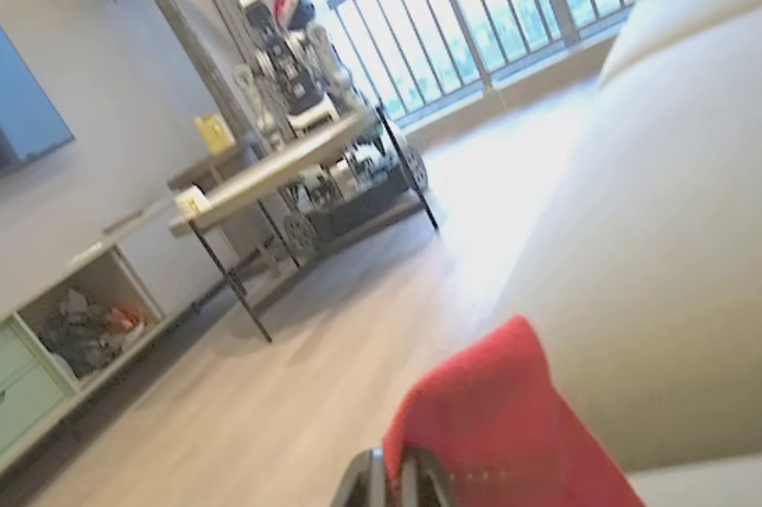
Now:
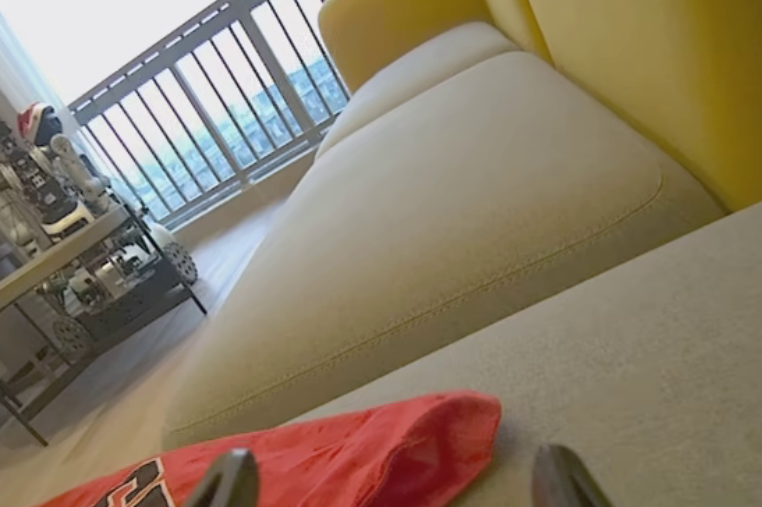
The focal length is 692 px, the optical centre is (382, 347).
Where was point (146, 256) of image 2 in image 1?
[381, 159]
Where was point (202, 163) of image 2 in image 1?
[447, 61]
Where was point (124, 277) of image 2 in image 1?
[356, 178]
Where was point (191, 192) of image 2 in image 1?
[431, 92]
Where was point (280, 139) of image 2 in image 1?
[535, 40]
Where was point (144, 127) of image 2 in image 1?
[393, 17]
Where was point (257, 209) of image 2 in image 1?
[495, 116]
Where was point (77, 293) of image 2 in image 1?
[307, 188]
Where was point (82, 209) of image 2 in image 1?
[327, 103]
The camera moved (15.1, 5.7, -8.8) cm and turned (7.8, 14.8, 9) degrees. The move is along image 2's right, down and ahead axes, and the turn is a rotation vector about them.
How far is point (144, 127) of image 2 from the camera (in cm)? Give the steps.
Match in image 1: (393, 17)
Lens distortion: small
With the camera's turn undone = (393, 17) rotated by (-7.8, -14.8, -9) degrees = (171, 132)
Disparity in x = 171 − 144 = 27 px
Pixels from centre = 171 − 382 = -211 px
Depth = (focal length × move right − pixels from centre × move ahead) / disparity = (692 × 15.1 − (-211) × (-8.8)) / 27 = (10449.2 − 1856.8) / 27 = 8592.4 / 27 = 318.2 cm
